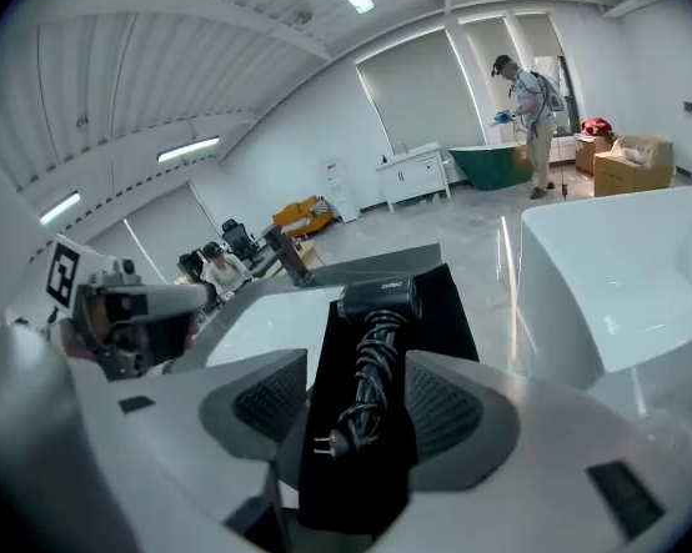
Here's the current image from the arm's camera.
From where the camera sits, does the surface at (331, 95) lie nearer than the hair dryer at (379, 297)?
Nope
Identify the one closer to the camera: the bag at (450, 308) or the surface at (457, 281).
The bag at (450, 308)
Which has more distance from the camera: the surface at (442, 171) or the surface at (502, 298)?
The surface at (442, 171)
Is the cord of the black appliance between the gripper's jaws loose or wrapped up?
The cord is wrapped up into a bundle.
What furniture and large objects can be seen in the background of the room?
A white cabinet, a green tub, cardboard boxes, an orange sofa-like piece and office chairs
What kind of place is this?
A large white indoor room with a shiny grey floor
